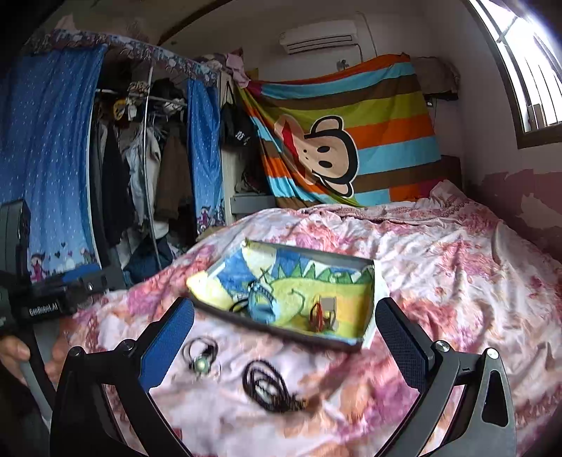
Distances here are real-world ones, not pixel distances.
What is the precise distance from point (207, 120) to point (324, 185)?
0.970 metres

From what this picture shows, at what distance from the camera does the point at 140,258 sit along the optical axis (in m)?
1.138

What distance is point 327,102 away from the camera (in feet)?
4.826

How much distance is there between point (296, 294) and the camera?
439mm

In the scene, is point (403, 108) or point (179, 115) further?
point (403, 108)

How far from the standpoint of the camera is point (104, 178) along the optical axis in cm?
70.8

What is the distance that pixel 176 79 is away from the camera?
115.4 cm

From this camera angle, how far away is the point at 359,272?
47.1 cm

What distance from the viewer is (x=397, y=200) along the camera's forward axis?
4.907ft

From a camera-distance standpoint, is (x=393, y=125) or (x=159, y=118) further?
(x=393, y=125)

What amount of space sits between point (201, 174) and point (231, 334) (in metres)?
1.118

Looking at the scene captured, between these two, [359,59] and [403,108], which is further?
[359,59]

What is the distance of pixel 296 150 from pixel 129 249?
145.1cm

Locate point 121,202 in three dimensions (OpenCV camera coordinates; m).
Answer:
(-0.767, -0.166, 0.806)

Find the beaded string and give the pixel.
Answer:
[270, 387]

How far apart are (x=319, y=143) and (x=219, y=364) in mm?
1673

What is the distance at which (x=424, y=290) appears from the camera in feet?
1.349

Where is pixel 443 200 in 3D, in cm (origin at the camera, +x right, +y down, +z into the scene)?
(111.3, -25.1, 117.0)
